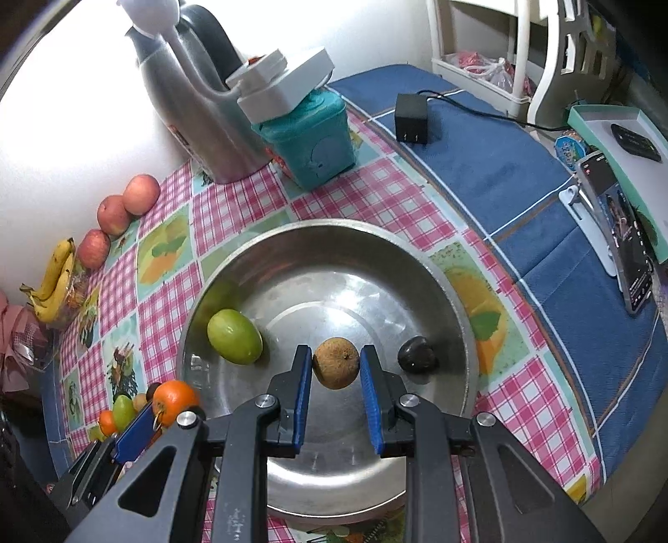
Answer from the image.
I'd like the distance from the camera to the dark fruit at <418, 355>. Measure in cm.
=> The camera is 16.3 cm from the dark fruit at <418, 355>.
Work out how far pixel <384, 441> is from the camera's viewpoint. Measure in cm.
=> It's roughly 6.5 cm from the lens.
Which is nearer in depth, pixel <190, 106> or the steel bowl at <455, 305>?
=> It's the steel bowl at <455, 305>.
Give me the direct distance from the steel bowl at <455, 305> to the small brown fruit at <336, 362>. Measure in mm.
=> 89 mm or so.
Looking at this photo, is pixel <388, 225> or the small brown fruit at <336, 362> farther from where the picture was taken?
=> It would be pixel <388, 225>.
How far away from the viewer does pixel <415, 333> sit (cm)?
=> Approximately 18.5 cm.
